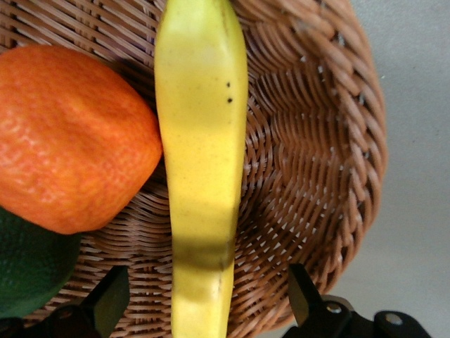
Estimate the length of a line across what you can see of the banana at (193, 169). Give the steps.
True span ≈ 3.4 cm
Opposite edges: (166, 169), (242, 169)
Span in the image = 242 − 166 = 76 px
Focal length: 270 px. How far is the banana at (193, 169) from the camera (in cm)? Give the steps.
Depth = focal length × true span ÷ span in the image = 270 × 3.4 ÷ 76 = 12.1 cm
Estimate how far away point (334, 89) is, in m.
0.098
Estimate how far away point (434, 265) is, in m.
0.254
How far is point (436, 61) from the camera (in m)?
0.159
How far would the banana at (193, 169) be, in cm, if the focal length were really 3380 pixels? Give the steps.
Depth = focal length × true span ÷ span in the image = 3380 × 3.4 ÷ 76 = 151.2 cm
